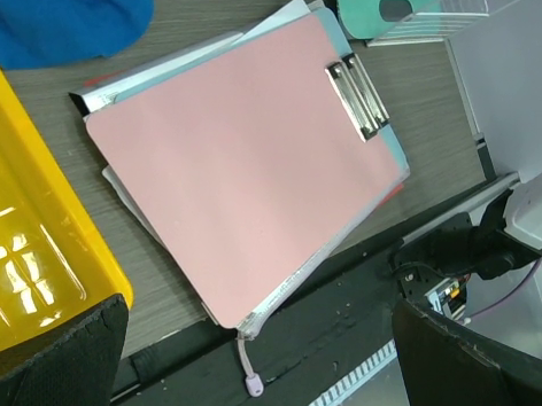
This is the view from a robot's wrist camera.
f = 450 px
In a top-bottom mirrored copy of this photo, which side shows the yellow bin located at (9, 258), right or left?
left
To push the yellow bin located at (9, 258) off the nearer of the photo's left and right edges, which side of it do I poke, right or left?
right
